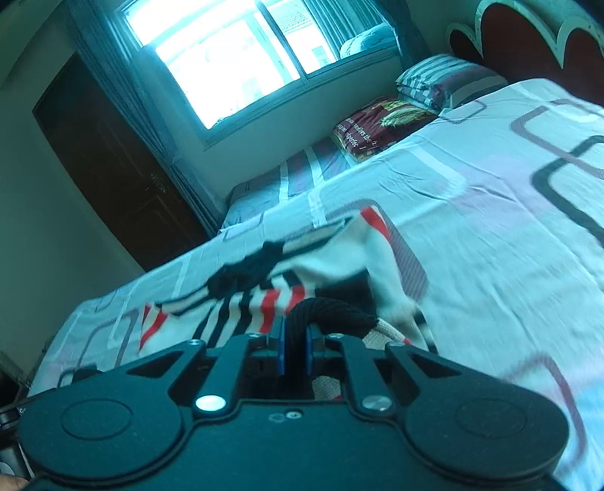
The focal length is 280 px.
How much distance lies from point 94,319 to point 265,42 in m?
2.019

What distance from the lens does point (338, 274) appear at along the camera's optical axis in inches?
13.28

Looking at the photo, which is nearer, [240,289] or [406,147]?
[240,289]

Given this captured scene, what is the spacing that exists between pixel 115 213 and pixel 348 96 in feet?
6.856

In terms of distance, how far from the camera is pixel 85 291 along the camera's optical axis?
5.537 feet

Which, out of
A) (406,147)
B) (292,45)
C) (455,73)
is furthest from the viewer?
(292,45)

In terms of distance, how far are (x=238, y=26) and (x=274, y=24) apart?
1.015 feet

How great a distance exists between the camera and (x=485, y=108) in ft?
1.446

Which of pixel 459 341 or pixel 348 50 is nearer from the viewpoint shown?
pixel 459 341

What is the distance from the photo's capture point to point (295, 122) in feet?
5.874

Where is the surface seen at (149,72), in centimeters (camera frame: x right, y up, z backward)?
(-105.5, 131.5, -145.1)

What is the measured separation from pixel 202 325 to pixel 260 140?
1.734 metres

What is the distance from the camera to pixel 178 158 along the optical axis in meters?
1.762

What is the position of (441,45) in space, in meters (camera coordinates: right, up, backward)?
(1.026, 1.525, -1.382)

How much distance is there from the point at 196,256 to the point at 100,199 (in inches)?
79.86

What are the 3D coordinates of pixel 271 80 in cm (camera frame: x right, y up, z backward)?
(-20.0, 131.3, -176.9)

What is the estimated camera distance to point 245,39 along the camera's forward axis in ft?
5.146

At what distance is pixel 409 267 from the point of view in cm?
30.8

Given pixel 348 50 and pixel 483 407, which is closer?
pixel 483 407

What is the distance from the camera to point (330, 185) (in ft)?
1.856

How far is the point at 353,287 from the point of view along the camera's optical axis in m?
0.305

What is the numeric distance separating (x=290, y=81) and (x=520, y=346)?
210.3 centimetres

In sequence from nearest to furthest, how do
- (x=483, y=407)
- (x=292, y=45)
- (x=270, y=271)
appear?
(x=483, y=407) → (x=270, y=271) → (x=292, y=45)
